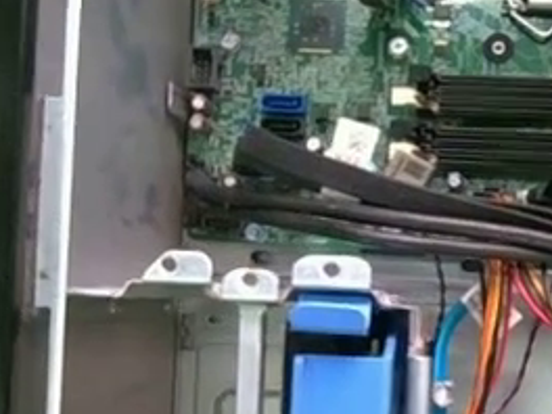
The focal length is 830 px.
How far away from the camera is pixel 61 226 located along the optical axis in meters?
0.18

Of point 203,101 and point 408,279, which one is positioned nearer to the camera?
point 408,279

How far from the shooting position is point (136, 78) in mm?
295

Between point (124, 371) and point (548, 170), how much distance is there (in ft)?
0.56

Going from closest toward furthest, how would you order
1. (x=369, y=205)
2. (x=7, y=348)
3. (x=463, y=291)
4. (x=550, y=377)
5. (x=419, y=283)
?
(x=7, y=348) → (x=369, y=205) → (x=463, y=291) → (x=419, y=283) → (x=550, y=377)

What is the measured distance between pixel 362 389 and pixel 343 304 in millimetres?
19

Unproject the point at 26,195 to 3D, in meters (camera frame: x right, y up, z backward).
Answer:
(-0.051, 0.002, -0.183)

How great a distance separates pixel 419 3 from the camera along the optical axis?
32.3 centimetres

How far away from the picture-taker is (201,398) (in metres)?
0.34

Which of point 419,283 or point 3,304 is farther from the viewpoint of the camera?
point 419,283

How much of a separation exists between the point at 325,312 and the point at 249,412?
0.03 metres

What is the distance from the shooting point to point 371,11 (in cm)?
33.3

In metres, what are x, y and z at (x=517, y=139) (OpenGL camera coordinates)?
(0.092, 0.026, -0.311)

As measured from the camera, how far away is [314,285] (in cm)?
18.2

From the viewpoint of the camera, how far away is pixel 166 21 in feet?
1.05

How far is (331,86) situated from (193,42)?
5.8 cm

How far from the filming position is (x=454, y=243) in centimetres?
24.8

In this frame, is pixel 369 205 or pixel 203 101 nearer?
pixel 369 205

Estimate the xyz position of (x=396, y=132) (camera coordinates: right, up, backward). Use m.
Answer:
(0.045, 0.028, -0.311)

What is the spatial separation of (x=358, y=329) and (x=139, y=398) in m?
0.15

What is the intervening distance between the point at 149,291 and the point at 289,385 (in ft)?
0.13

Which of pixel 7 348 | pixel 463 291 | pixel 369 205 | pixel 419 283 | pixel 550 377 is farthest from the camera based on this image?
pixel 550 377

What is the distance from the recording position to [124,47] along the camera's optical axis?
28.5 cm
